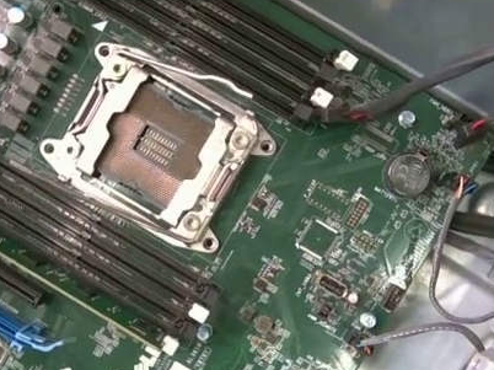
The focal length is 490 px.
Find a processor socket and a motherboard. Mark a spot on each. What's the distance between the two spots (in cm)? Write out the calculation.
Processor socket: at (156, 146), depth ≈ 24.2 cm
Motherboard: at (105, 216), depth ≈ 24.5 cm
Offset across the image ≈ 4.4 cm
Depth offset = 24.5 - 24.2 = 0.3 cm
Distance = √(offset across the image² + depth offset²) = √(4.4² + 0.3²) = 4.4 cm
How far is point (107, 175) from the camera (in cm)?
24.2
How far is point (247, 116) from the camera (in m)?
0.24
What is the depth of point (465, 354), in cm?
25.5
